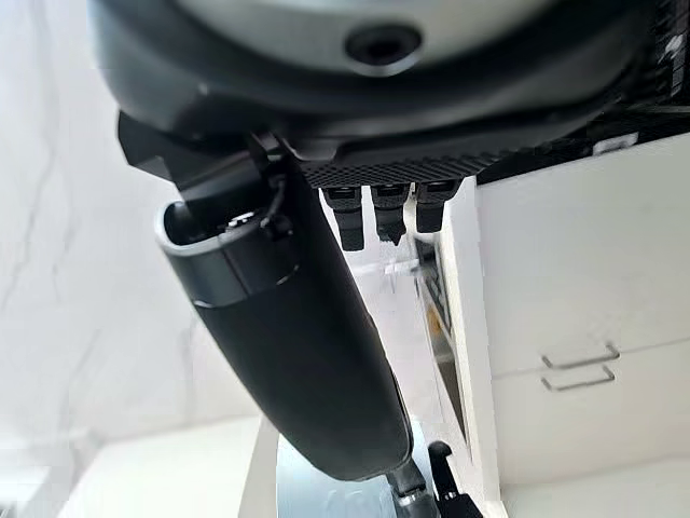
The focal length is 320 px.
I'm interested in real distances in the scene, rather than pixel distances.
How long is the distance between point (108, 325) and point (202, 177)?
1084mm

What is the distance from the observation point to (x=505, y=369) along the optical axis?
24.99 inches

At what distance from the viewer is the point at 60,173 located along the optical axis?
2.610 ft

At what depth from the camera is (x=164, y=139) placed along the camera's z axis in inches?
2.38

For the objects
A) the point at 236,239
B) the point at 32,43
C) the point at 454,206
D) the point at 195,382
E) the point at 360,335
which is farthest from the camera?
the point at 195,382

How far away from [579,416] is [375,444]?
81.5cm

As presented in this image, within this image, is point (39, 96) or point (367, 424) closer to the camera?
point (367, 424)

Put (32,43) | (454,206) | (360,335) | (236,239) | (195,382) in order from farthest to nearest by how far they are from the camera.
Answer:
(195,382) → (32,43) → (454,206) → (360,335) → (236,239)

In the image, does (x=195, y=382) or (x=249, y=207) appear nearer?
(x=249, y=207)

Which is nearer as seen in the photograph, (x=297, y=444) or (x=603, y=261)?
(x=297, y=444)

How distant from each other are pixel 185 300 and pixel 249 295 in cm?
94.5

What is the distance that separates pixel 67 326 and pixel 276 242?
3.777 ft

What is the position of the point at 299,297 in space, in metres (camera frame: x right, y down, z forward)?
(-0.010, 0.006, 0.076)

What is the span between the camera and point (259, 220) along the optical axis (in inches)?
2.65

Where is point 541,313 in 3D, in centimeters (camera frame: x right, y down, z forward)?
(35.5, 7.9, 58.5)

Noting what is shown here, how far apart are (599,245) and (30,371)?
1446 mm

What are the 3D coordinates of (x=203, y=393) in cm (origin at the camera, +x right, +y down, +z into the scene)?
(-44.0, 38.6, 101.7)

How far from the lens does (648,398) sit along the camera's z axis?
678mm

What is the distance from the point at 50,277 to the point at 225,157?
3.658ft

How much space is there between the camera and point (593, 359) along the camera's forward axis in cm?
62.7

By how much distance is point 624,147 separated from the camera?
47.7 centimetres

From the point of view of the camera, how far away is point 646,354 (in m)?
0.63

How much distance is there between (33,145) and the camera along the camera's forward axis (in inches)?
30.39
